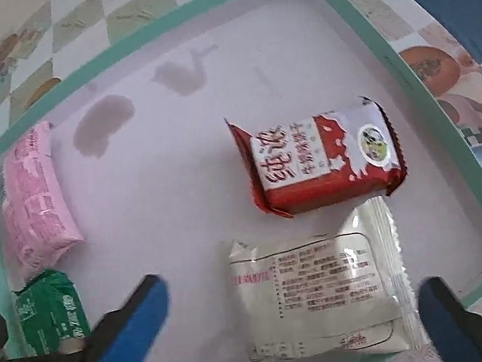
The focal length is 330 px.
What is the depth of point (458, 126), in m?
0.173
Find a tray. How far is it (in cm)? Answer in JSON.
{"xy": [153, 179], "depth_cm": 18.2}
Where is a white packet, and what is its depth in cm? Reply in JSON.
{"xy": [338, 291], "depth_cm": 12.5}
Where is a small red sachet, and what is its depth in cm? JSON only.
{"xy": [306, 164], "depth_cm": 14.6}
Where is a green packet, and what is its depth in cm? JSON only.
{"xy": [51, 315], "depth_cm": 13.7}
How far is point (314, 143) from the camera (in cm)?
14.9
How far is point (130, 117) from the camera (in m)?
0.198
